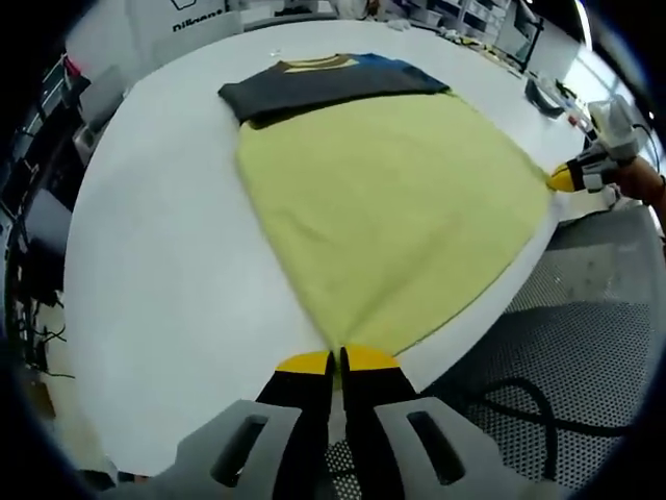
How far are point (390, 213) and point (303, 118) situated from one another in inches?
5.60

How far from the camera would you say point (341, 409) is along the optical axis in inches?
4.22

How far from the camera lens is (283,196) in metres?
0.163

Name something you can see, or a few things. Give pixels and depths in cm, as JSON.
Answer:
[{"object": "garment", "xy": [385, 198], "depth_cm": 16.7}, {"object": "white table", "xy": [156, 271], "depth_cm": 13.4}]

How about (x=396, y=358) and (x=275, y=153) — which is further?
(x=275, y=153)

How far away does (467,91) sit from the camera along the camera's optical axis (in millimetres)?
300

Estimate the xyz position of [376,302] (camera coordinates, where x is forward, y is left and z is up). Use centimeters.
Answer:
(13.0, -2.3, -3.2)

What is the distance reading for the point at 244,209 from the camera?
0.521 ft

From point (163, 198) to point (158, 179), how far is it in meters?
0.037

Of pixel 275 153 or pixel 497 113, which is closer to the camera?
pixel 275 153

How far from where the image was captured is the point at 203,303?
0.129m

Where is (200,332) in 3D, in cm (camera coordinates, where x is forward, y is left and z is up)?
(12.1, 9.3, -5.6)

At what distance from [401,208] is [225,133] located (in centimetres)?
20.2

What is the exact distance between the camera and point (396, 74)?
273mm

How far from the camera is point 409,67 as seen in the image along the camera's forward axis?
0.946ft

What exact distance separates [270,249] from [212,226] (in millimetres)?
54

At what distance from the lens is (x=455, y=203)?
0.562ft

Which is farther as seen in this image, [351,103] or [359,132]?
[351,103]
